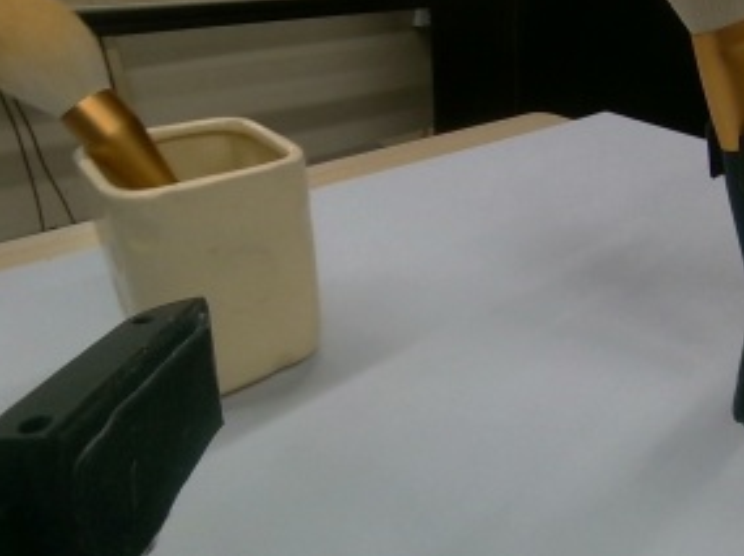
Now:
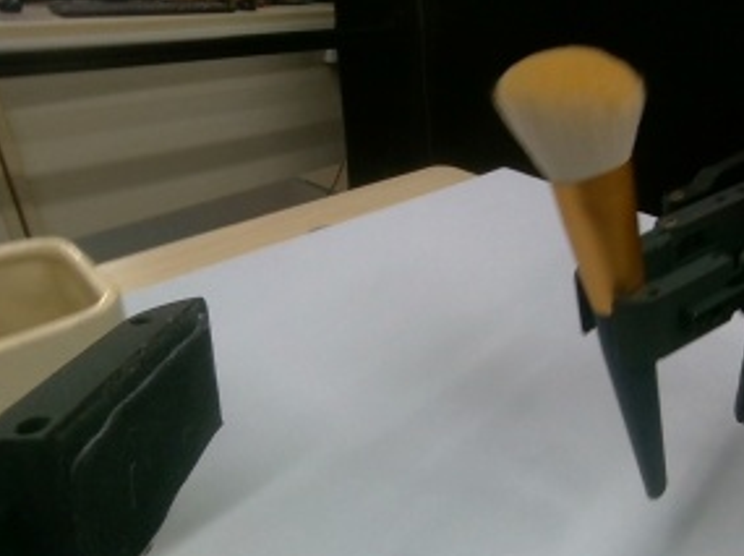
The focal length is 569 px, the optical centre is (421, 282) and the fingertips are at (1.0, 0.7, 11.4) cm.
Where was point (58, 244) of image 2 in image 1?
[242, 120]
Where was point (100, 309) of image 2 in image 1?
[291, 158]
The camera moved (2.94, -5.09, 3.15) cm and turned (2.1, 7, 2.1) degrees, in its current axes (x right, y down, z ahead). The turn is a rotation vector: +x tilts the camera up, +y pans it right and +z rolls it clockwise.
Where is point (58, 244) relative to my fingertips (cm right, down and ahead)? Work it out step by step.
In image 1: (242, 120)
Lens distortion: small
Corrected for the turn = (242, 120) rotated by (-2.1, -7, -2.1) degrees = (159, 143)
Shift in x = 159 − 58 = 101 px
Pixels from centre = 159 − 421 = -262 px
Depth = (focal length × move right − pixels from centre × move ahead) / shift = (569 × 2.94 − (-262) × 3.15) / 101 = (1672.86 − (-825.3)) / 101 = 2498.16 / 101 = 24.7 cm
Right of the camera ≈ -15.9 cm
Down from the camera ≈ -1.7 cm
From the fingertips = (right, down, depth) − fingertips = (-15.9, -1.7, 24.7) − (1.0, 0.7, 11.4) = (-16.9, -2.4, 13.3) cm
Between the fingers? no
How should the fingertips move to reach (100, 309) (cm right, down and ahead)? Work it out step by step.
In image 1: (291, 158)
Lens distortion: small
Corrected for the turn = (291, 158) rotated by (-2.1, -7, -2.1) degrees = (212, 182)
Shift in y = 182 − 309 = -127 px
Pixels from centre = 182 − 282 = -100 px
Depth = (focal length × move down − pixels from centre × move ahead) / shift = (569 × (-5.09) − (-100) × 3.15) / (-127) = (-2896.21 − (-315)) / (-127) = -2581.21 / (-127) = 20.3 cm
Right of the camera = (x − centre x) × depth / focal length = (100 − 421) × 20.3 / 569 = -11.5 cm
Down from the camera = (y − centre y) × depth / focal length = (309 − 282) × 20.3 / 569 = 1.0 cm
From the fingertips = (right, down, depth) − fingertips = (-11.5, 1.0, 20.3) − (1.0, 0.7, 11.4) = (-12.5, 0.3, 8.9) cm
Between the fingers? no
